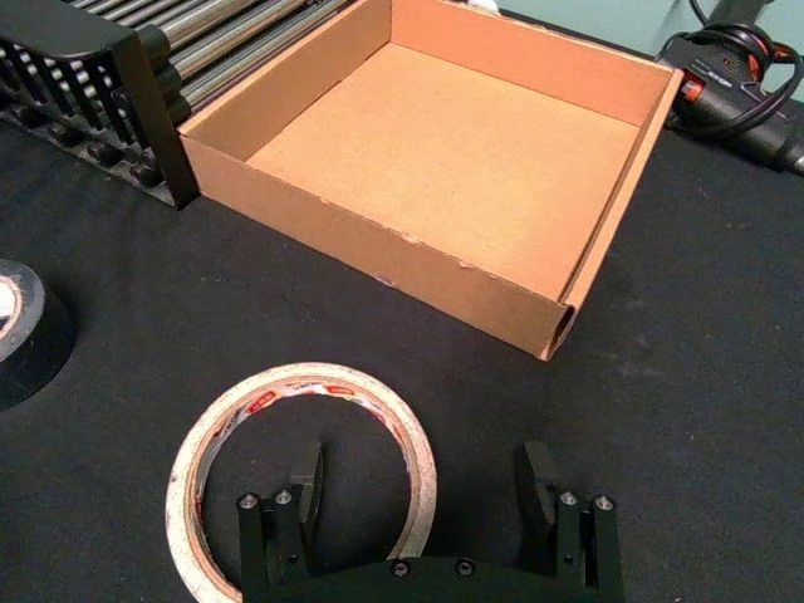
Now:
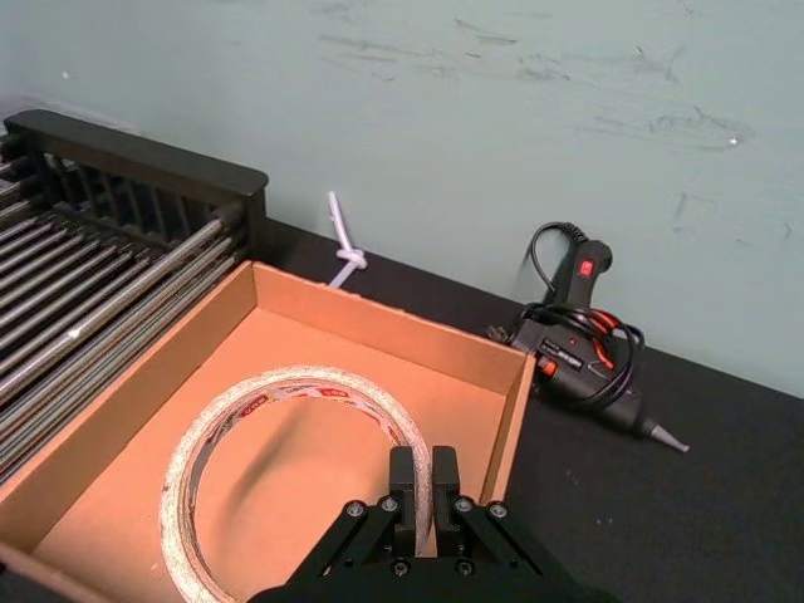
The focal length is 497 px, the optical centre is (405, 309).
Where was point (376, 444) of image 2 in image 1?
[509, 149]
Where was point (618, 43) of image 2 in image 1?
out of view
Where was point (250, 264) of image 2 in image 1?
out of view
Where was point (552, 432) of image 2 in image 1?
[686, 159]
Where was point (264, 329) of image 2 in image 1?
[399, 60]
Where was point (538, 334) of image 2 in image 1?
[689, 55]
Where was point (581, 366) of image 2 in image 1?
[731, 86]
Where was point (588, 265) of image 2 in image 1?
out of view
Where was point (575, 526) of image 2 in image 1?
[704, 227]
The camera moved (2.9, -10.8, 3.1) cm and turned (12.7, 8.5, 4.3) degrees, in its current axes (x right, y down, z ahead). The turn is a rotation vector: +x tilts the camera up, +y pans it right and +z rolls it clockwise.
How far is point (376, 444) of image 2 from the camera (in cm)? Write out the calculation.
Same point in image 1: (509, 149)
Lens distortion: small
Corrected for the turn = (509, 149) rotated by (-12.7, -8.5, -4.3) degrees = (423, 262)
Parallax in y = 262 - 444 = -182 px
Pixels from centre = 262 - 309 = -47 px
Depth = (focal length * move down - pixels from centre * move ahead) / parallax = (497 * (-10.8) - (-47) * 3.1) / (-182) = (-5367.6 - (-145.7)) / (-182) = -5221.9 / (-182) = 28.7 cm
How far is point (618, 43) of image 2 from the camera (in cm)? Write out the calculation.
Same point in image 1: out of view, so can't triangulate
Depth: about 27.4 cm
